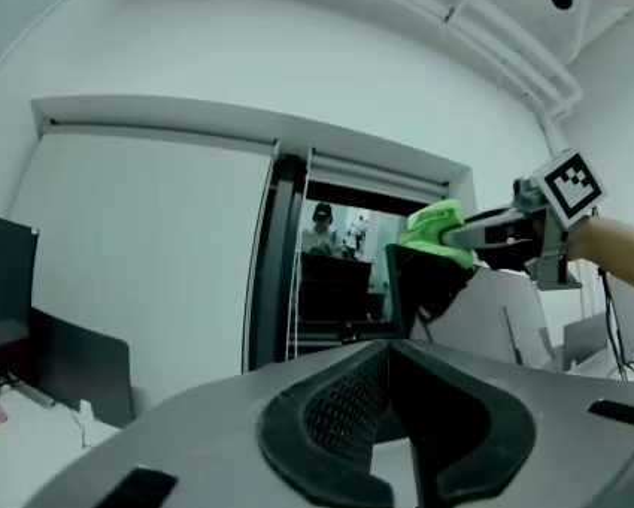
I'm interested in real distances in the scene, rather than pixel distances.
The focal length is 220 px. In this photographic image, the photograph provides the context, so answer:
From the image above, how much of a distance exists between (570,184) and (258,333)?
898mm

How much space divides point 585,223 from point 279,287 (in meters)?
0.855

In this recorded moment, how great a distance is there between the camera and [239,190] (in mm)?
824

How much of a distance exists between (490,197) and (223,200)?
112.7cm

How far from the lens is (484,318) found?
0.752 feet

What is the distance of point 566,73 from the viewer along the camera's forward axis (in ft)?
2.258

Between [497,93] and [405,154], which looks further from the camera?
[497,93]

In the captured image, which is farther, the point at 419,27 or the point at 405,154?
the point at 419,27

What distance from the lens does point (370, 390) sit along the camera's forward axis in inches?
3.70

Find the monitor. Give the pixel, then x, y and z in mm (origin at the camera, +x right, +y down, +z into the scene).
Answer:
(422,284), at (94, 30, 189)

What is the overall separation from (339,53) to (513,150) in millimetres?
1180

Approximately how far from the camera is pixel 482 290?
24.9cm

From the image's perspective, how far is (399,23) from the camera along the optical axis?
1.000 metres

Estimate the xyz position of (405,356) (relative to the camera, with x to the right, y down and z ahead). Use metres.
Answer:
(0.038, 0.048, 0.095)

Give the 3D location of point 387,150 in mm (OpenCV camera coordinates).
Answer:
(272, -428, 833)

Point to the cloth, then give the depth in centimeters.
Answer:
(433, 226), 25.2 centimeters

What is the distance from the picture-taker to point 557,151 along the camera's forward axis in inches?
39.88

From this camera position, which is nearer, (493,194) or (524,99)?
(493,194)

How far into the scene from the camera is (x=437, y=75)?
961 millimetres
